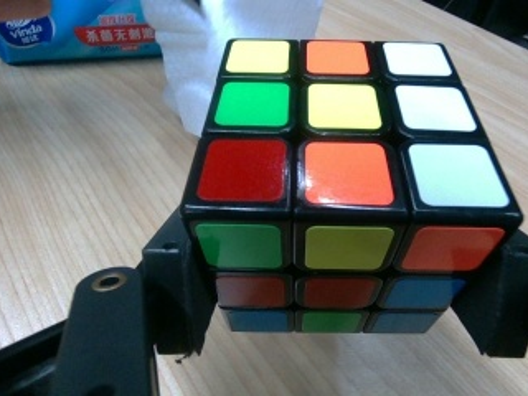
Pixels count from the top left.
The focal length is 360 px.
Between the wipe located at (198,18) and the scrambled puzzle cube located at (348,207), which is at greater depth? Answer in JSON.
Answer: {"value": "wipe"}
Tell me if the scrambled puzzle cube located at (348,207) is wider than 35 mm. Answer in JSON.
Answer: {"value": true}
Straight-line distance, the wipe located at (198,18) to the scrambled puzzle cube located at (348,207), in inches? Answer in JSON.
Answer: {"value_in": 5.7}
